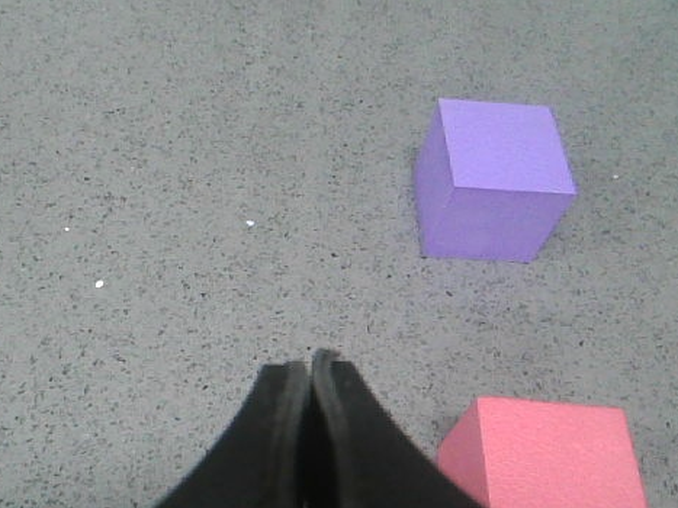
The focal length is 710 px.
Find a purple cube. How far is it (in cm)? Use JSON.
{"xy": [494, 182], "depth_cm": 34.4}
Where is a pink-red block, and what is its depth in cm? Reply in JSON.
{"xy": [552, 466], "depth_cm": 26.4}
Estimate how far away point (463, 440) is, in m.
0.289
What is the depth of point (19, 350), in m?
0.329
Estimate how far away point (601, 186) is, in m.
0.435
